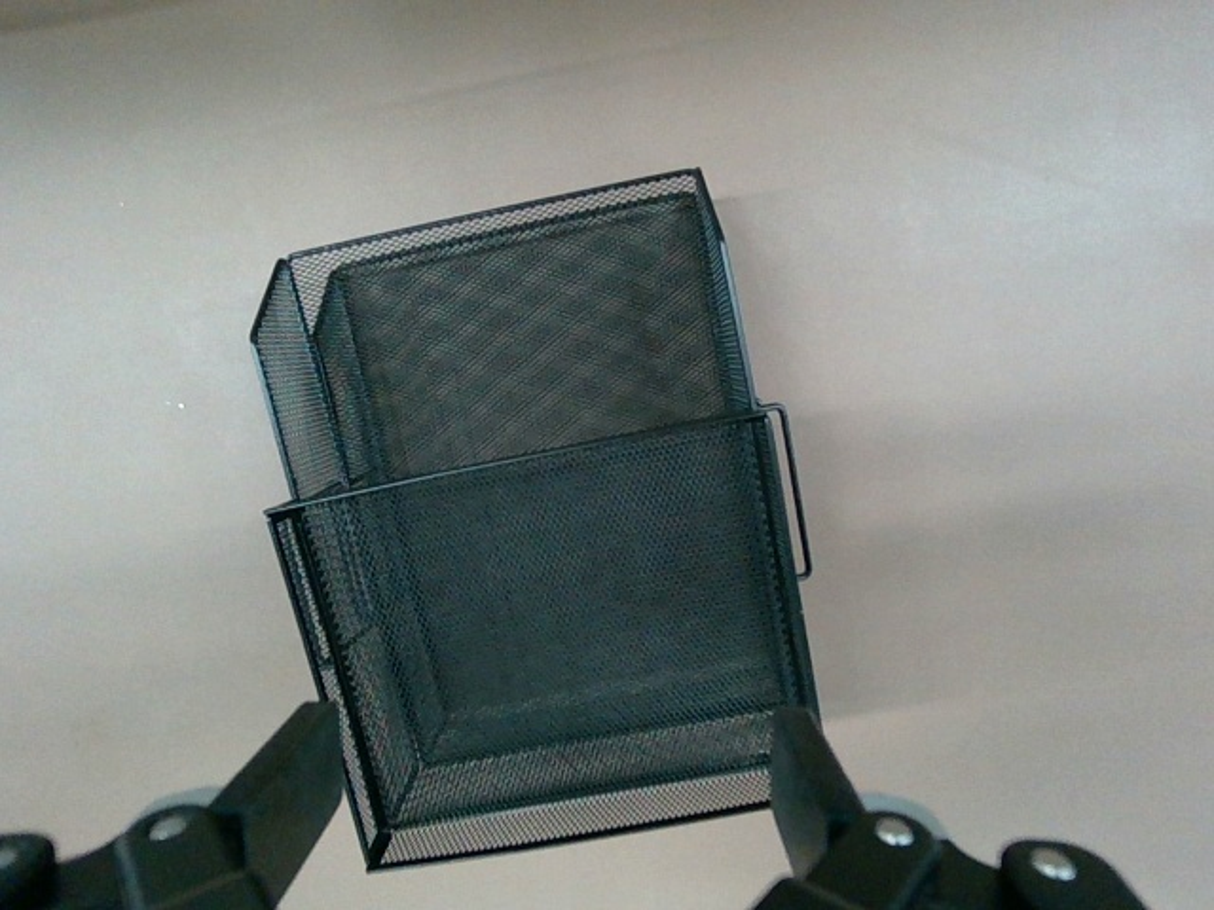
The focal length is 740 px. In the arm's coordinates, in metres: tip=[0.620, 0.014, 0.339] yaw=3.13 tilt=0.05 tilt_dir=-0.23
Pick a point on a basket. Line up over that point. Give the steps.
Basket: pixel (533, 541)
Spot straight below the gripper: (613, 493)
Error right in the image ~ -0.055 m
Error up in the image ~ -0.033 m
Image right, in the arm's axes = (cos(yaw), sin(yaw)) = (cos(3.13), sin(3.13)) = (-1.000, 0.012)
Image up, in the arm's axes = (-sin(yaw), cos(yaw)) = (-0.012, -1.000)
Move = error right * image right + error up * image up = -0.055 * (-1.000, 0.012) + (-0.033) * (-0.012, -1.000) = (0.055, 0.032) m
Goal = tip + move = (0.620, 0.014) + (0.055, 0.032) = (0.675, 0.046) m
Distance to move = sqrt(0.055**2 + 0.032**2) = 0.064 m
Lined up before moving (within 0.02 m)? 0.064 >= 0.02, so no
